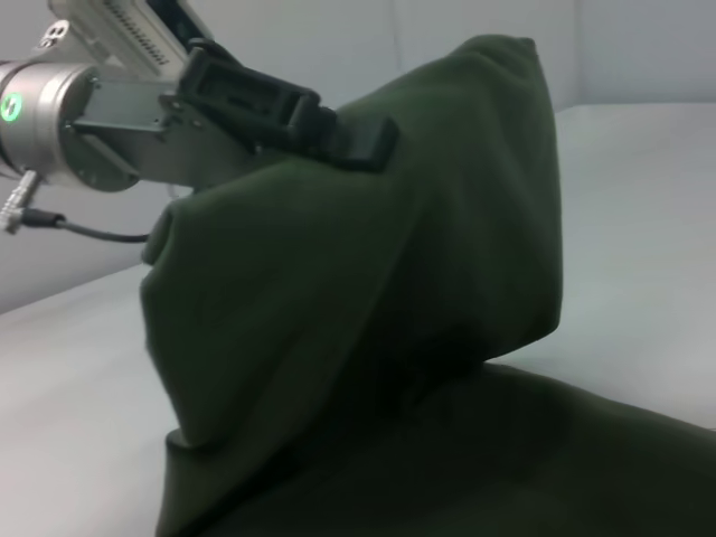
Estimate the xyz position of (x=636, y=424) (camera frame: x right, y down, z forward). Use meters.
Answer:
(0.140, 0.079, 0.352)

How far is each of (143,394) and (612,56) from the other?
0.97m

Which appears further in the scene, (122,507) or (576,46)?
(576,46)

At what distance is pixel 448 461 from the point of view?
0.36 metres

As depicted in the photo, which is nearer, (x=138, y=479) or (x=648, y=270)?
(x=138, y=479)

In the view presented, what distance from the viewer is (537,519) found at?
0.31 meters

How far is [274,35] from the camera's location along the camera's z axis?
856mm

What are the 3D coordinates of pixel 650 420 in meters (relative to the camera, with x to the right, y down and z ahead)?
(0.148, 0.078, 0.355)

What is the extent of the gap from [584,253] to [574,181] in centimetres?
23.1

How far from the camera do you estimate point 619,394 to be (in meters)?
0.39

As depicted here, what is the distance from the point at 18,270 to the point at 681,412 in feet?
2.24

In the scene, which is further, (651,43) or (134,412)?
(651,43)

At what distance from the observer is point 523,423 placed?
1.223 ft

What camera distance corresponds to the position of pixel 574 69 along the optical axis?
119.5 centimetres

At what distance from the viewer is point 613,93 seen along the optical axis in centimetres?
116.6

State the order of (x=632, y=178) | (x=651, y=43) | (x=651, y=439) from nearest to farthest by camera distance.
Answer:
(x=651, y=439), (x=632, y=178), (x=651, y=43)

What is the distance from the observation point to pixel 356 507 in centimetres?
34.4

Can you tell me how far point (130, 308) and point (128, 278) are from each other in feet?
0.35

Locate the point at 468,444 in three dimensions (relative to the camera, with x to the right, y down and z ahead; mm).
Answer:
(56, 94, 368)

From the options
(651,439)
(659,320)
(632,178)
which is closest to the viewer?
(651,439)

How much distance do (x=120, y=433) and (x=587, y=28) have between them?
40.28 inches

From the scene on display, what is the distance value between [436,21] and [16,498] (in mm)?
834

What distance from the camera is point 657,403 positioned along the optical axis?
37.4 cm
